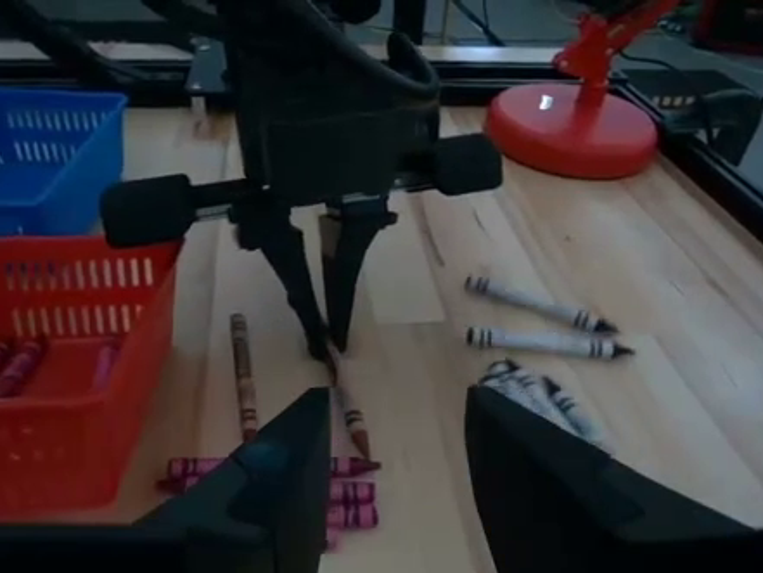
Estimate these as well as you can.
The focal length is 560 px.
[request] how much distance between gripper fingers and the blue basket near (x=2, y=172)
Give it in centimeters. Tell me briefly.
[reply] About 42.5cm.
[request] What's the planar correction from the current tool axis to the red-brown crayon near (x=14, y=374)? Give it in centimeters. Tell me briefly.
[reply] You'd move 17.3cm left and 6.8cm down.
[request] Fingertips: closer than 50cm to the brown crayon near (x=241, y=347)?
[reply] Yes.
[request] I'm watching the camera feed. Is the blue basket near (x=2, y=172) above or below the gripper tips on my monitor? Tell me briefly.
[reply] In the frame, the blue basket near (x=2, y=172) is above the gripper tips.
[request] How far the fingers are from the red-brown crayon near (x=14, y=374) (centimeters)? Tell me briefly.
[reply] roughly 23.8cm
